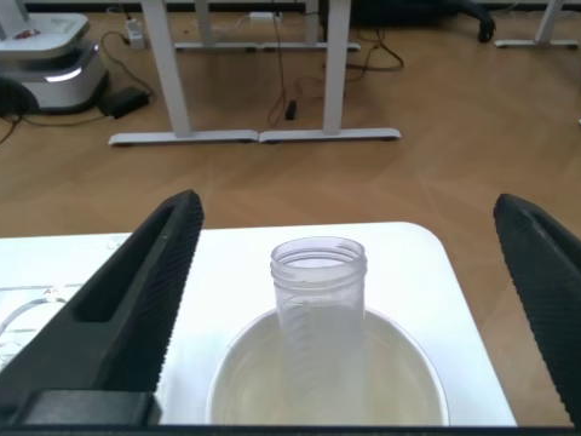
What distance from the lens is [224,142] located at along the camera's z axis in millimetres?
1637

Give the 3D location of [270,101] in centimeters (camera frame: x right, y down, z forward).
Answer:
(-9.1, -55.3, 187.9)

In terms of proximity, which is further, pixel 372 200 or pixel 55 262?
pixel 372 200

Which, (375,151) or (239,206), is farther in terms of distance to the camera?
(375,151)

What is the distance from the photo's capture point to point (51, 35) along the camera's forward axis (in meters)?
1.702

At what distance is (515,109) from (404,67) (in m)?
0.636

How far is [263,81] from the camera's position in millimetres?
2020

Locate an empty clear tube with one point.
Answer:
(321, 302)

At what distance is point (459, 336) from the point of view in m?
0.235

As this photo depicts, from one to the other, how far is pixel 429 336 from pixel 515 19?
128.70 inches

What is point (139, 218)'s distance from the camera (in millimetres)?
1331

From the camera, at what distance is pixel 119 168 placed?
151.8 cm

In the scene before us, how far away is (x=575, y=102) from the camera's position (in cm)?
186.6

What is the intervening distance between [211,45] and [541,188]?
1.887m

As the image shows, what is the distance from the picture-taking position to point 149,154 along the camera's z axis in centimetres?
158.6

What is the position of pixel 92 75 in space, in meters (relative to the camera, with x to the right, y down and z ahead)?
(-0.897, -0.647, 1.851)

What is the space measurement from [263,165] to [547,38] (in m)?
2.106

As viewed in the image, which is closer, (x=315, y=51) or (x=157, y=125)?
(x=157, y=125)
